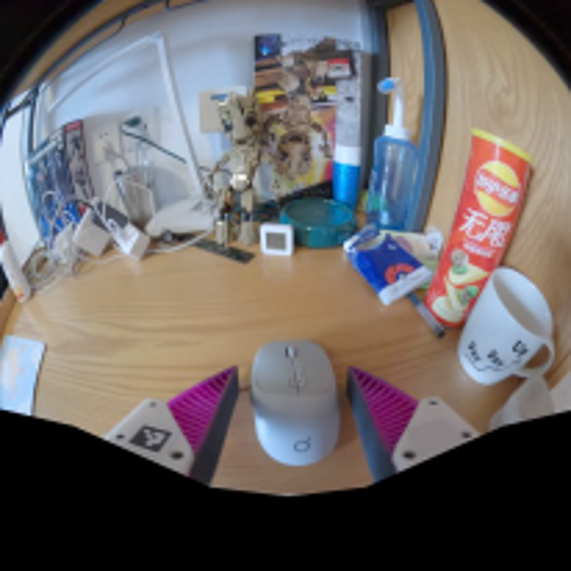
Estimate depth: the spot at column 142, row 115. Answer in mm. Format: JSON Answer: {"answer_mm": 328}
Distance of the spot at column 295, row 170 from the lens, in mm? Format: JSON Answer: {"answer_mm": 404}
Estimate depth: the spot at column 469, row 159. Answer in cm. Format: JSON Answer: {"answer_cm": 14.2}
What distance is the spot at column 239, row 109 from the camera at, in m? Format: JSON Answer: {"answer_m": 0.280}
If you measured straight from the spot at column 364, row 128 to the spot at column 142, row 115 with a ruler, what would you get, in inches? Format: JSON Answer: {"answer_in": 17.6}
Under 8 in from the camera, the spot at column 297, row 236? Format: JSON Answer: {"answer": false}
